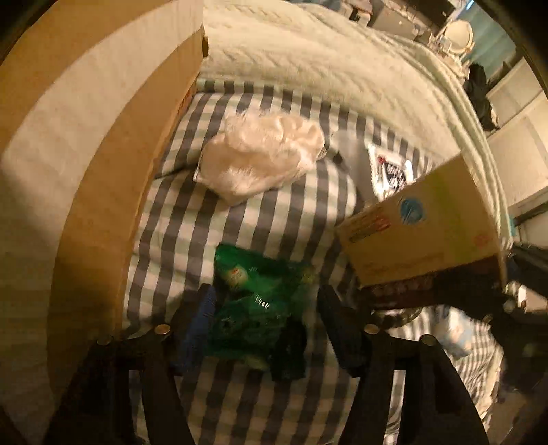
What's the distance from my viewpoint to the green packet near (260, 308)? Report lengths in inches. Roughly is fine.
Approx. 4 in

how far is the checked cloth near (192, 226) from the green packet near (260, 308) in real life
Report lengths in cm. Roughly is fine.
Approx. 6 cm

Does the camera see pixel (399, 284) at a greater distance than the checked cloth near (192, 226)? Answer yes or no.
No

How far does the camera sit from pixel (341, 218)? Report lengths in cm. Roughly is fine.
Approx. 15 cm

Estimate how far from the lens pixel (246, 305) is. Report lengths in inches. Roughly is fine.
Approx. 4 in

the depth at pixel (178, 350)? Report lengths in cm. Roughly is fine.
Approx. 6 cm

